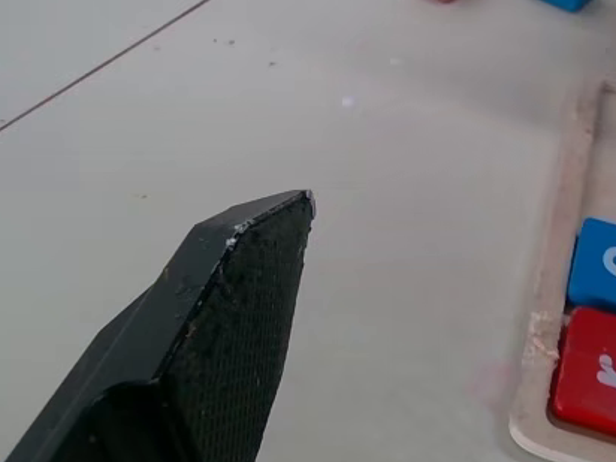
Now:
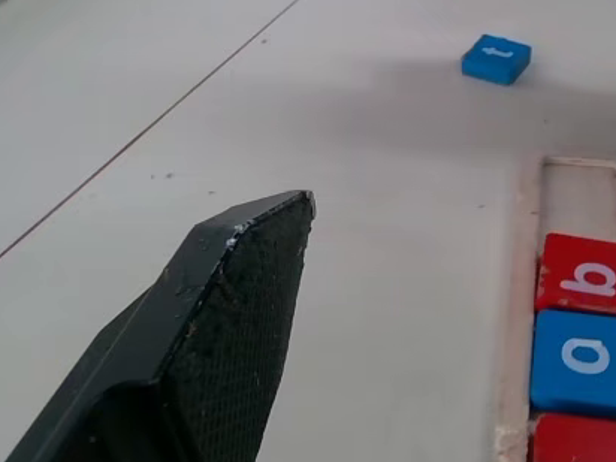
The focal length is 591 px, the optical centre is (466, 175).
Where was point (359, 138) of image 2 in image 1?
[422, 37]
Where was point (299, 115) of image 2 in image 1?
[364, 7]
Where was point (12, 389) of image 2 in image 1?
[79, 204]
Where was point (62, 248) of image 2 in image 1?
[127, 91]
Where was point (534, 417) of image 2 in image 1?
[569, 310]
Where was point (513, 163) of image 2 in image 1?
[571, 85]
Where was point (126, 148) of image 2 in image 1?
[192, 11]
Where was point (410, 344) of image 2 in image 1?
[456, 228]
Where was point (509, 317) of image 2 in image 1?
[554, 220]
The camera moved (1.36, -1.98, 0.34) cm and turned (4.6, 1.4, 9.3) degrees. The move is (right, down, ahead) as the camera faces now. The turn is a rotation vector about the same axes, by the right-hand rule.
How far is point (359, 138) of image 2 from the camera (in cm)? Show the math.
In image 1: (422, 37)
Lens distortion: small
Corrected for the turn = (422, 37) rotated by (-4.6, -1.4, -9.3) degrees = (391, 96)
Shift in y = 96 - 138 = -42 px
Pixels from centre = 96 - 175 = -79 px
Depth = (focal length × move down - pixels from centre × move ahead) / shift = (591 × (-1.98) - (-79) × 0.34) / (-42) = (-1170.18 - (-26.86)) / (-42) = -1143.32 / (-42) = 27.2 cm
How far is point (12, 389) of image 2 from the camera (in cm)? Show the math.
In image 1: (79, 204)
Lens distortion: too large to triangulate
Depth ≈ 16.7 cm
